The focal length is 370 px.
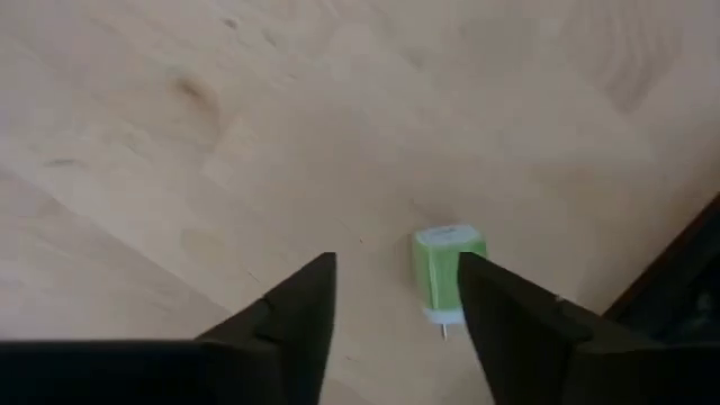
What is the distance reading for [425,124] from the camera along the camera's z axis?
17.4 centimetres

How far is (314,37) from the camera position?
16.2 centimetres

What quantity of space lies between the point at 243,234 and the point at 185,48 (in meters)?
0.09

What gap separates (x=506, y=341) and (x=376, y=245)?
0.361ft

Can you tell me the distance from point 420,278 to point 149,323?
13.6 centimetres

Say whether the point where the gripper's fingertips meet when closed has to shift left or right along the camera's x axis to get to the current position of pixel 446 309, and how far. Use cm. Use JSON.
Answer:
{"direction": "right", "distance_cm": 2.6}

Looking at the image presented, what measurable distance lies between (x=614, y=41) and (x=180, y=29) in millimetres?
200

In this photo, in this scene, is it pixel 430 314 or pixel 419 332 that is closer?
pixel 430 314

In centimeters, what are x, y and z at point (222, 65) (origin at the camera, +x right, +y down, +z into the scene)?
(-6.2, -6.0, 16.0)

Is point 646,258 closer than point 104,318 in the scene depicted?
No

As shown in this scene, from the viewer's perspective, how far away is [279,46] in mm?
161

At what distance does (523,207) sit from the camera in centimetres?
18.8

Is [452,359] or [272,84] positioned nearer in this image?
[272,84]

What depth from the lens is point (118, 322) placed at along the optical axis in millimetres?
180

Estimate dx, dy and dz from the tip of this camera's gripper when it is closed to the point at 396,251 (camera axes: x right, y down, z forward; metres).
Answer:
(0.007, 0.006, 0.077)

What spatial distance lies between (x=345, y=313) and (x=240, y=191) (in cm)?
8.1

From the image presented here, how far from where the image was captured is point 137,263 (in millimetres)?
174

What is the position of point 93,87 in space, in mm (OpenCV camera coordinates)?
(-116, -50, 157)

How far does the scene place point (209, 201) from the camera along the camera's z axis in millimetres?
172

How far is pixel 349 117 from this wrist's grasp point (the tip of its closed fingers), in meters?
0.09

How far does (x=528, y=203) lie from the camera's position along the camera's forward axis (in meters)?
0.19

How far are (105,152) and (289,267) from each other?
0.10 meters

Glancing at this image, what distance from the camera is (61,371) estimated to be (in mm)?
36

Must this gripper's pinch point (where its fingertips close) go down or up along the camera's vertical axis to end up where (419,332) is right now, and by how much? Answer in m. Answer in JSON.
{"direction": "down", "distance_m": 0.051}

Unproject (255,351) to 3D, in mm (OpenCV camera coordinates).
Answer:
(-14, 20, 48)
